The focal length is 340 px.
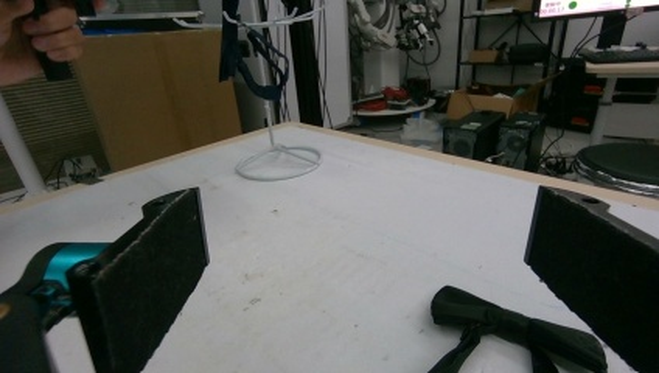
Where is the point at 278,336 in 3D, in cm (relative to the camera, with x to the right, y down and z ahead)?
(-3.5, 10.5, 23.5)

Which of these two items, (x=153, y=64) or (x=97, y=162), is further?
(x=97, y=162)

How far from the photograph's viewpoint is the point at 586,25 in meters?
2.388

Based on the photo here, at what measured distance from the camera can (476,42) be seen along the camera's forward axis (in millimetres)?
3058

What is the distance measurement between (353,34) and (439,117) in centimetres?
102.5

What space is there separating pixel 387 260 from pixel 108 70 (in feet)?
5.861

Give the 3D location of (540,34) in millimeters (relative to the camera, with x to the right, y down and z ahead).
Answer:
(1661, -1191, 2647)

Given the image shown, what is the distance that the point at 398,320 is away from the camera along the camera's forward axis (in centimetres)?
23.8

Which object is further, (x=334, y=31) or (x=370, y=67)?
(x=370, y=67)

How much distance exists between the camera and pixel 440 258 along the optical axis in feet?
0.972

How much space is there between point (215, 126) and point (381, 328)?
1.921m

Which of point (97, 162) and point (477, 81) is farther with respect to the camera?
point (477, 81)

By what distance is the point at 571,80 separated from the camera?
2279mm

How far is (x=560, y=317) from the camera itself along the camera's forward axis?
22.9 centimetres

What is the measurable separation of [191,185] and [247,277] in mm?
246

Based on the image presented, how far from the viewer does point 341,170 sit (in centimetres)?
49.8

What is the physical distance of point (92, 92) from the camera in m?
1.572

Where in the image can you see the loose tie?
[513, 327]
